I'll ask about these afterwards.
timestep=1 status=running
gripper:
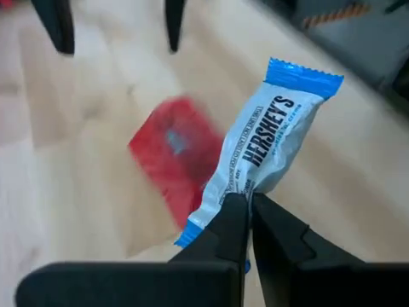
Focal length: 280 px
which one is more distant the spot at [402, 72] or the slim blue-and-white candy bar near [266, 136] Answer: the spot at [402, 72]
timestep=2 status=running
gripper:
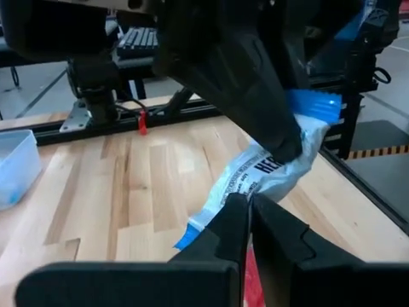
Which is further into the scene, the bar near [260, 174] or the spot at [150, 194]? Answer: the spot at [150, 194]
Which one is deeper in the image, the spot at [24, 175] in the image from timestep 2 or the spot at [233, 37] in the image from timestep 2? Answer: the spot at [24, 175] in the image from timestep 2
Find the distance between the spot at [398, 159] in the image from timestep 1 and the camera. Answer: ~18.7 cm
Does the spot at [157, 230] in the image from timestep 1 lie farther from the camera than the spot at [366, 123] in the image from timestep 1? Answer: no
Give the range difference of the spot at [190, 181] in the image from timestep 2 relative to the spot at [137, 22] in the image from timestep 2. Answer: ~29.3 cm
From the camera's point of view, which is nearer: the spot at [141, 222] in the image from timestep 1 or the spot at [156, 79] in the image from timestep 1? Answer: the spot at [141, 222] in the image from timestep 1
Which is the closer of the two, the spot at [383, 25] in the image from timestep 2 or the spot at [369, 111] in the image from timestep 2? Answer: the spot at [383, 25] in the image from timestep 2
